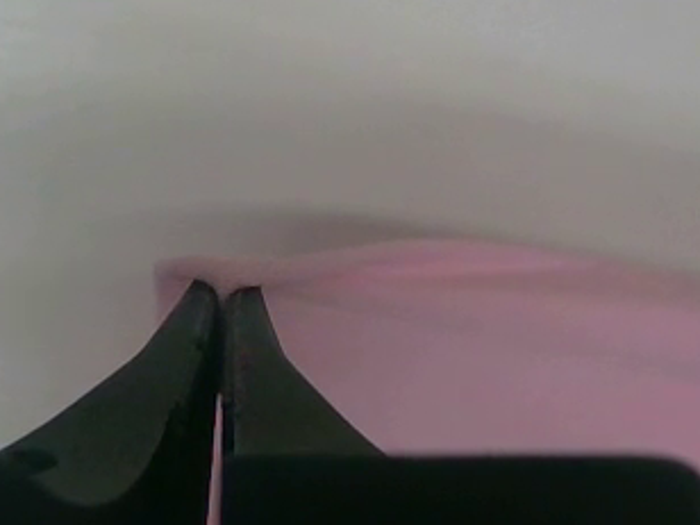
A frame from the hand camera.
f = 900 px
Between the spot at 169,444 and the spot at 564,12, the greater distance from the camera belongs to the spot at 564,12.
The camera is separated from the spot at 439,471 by 35 millimetres.
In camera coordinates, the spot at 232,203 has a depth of 284 millimetres.
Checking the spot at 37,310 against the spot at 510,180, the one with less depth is the spot at 37,310.
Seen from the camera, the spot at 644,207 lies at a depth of 339 millimetres.
